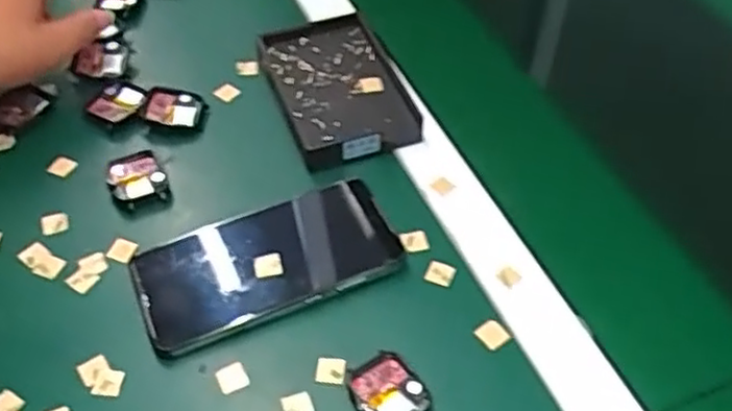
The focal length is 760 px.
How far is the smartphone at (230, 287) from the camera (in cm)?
48.9
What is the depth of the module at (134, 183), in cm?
53.3
